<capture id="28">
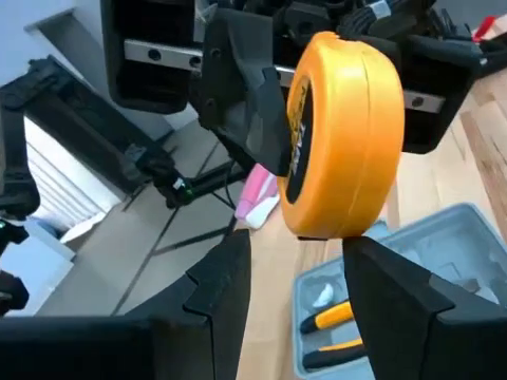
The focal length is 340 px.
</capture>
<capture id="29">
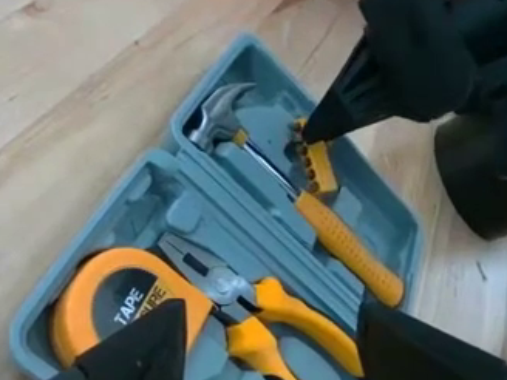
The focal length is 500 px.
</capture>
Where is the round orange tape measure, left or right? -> left
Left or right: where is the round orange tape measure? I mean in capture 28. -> right
